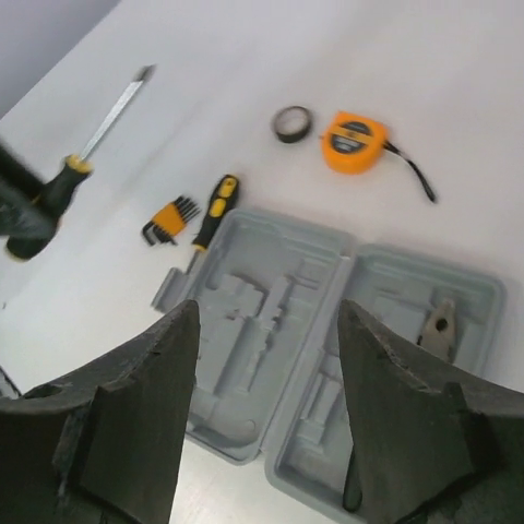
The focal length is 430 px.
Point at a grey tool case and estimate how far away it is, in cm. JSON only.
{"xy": [271, 283], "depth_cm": 38.5}
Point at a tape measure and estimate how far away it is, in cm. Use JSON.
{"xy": [355, 141], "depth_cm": 41.1}
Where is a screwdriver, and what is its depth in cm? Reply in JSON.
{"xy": [57, 193], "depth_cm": 26.6}
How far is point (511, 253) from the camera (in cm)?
34.4
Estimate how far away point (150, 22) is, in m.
0.64
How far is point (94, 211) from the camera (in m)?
0.49
